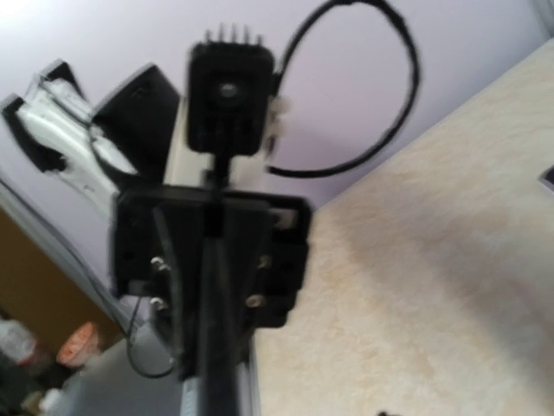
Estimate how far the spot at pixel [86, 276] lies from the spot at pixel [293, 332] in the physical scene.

Estimated: 48.9 centimetres.

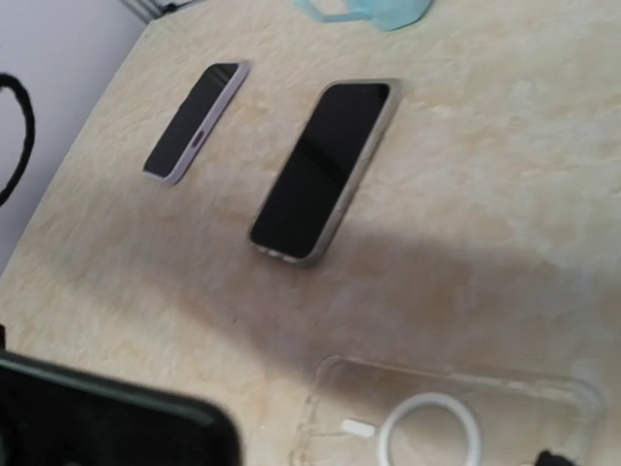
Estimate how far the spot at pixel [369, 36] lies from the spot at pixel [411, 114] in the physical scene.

Estimated: 11.6 centimetres.

